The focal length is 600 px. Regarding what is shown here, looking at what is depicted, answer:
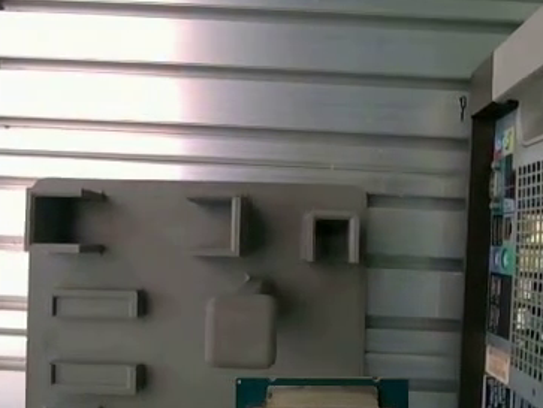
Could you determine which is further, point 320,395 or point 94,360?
point 94,360

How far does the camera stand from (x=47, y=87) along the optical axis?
0.401m

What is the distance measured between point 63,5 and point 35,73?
0.050 metres

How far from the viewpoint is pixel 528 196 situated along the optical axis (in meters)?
0.314

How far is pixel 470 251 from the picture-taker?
1.206 feet

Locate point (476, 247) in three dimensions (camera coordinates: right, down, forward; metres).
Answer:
(0.128, 0.027, 0.368)

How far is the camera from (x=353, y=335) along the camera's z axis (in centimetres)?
37.9

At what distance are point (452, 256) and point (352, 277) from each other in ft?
0.224

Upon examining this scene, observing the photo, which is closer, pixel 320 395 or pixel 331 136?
pixel 320 395

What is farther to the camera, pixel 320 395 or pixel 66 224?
pixel 66 224

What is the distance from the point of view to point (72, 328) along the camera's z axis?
0.382 meters

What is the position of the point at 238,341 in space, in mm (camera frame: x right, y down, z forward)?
(-13, 56, 242)

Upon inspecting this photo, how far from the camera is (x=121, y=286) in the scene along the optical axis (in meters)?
0.384

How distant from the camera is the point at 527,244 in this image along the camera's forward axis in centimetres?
31.1

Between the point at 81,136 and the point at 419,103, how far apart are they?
0.738ft

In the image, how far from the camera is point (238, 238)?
34.5 cm

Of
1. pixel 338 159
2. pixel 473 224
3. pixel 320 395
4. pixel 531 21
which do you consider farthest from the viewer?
pixel 338 159

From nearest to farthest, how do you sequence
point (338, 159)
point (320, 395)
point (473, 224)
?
1. point (320, 395)
2. point (473, 224)
3. point (338, 159)

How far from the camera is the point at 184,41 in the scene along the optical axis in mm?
400

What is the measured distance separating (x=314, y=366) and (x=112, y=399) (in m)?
0.132

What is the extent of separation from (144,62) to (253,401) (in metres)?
0.297

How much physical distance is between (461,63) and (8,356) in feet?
1.173

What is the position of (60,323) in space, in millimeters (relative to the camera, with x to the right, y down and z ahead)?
(-136, 77, 383)
